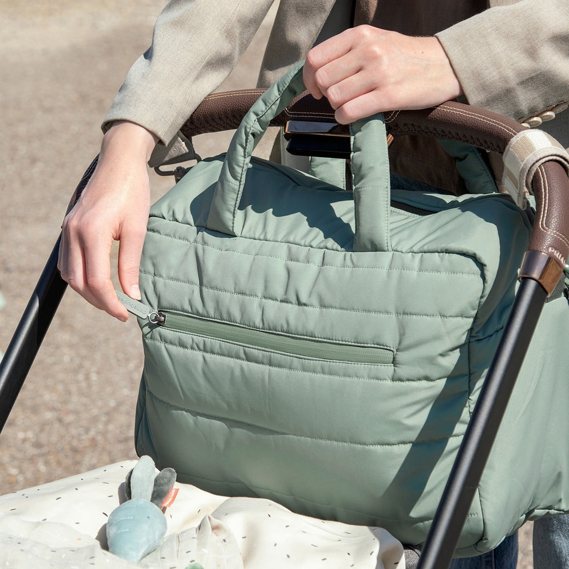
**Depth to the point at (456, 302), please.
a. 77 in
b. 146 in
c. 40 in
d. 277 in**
c

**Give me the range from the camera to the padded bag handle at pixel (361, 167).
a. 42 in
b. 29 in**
a

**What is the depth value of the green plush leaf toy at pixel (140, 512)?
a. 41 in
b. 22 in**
a

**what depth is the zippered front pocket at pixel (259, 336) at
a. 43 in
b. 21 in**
a

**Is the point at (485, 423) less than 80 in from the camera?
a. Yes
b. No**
a

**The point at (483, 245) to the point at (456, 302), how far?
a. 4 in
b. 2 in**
b

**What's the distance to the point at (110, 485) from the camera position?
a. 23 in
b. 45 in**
b

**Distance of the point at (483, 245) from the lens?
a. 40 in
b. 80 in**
a

